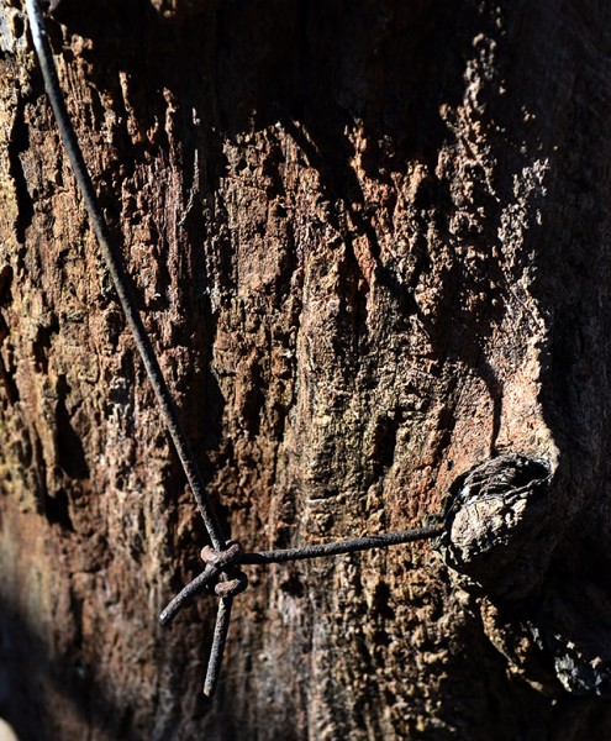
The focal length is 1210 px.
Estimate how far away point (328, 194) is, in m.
0.346
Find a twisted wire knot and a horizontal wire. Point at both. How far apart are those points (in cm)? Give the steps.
Twisted wire knot: at (211, 578), depth ≈ 34.3 cm
Horizontal wire: at (341, 547), depth ≈ 34.6 cm
Gap across the image ≈ 3.8 cm
Depth gap = 34.6 - 34.3 = 0.3 cm
Distance = √(gap across the image² + depth gap²) = √(3.8² + 0.3²) = 3.8 cm
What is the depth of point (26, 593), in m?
0.448
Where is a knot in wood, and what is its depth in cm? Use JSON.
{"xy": [499, 524], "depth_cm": 33.3}
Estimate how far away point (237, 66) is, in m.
0.335
